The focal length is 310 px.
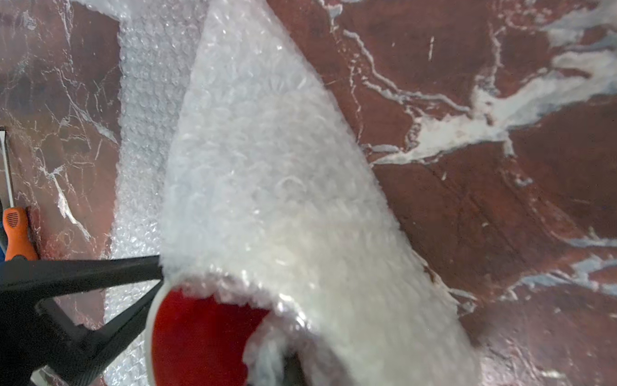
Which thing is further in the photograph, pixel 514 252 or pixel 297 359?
pixel 514 252

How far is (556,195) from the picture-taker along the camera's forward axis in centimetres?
12.2

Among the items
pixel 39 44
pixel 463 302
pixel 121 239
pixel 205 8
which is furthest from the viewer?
pixel 39 44

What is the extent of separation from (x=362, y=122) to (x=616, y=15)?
0.282 ft

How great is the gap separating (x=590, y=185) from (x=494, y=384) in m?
0.082

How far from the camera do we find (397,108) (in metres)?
0.141

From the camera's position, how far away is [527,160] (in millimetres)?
124

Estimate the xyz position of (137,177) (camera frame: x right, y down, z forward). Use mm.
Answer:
(-136, -12, 230)

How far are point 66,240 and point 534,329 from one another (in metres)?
0.383

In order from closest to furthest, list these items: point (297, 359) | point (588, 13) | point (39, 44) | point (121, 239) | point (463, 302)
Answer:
point (297, 359) → point (588, 13) → point (463, 302) → point (121, 239) → point (39, 44)

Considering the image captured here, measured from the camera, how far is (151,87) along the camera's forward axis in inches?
8.07

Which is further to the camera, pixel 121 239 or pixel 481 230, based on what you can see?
pixel 121 239

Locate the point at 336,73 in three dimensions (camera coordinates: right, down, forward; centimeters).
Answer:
(1.2, -5.4, 15.1)

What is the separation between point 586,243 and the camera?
0.396 ft

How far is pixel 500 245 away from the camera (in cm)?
13.2

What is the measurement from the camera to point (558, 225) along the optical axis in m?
0.123

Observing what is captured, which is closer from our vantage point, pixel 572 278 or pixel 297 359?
pixel 297 359

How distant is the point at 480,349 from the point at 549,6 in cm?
12.4

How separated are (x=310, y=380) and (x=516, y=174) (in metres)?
0.104

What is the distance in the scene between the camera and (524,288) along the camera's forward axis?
13.1 centimetres

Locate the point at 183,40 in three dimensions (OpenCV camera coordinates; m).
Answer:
(-0.077, -0.087, 0.179)

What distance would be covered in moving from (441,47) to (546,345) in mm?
115

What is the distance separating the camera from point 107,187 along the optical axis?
0.252 m
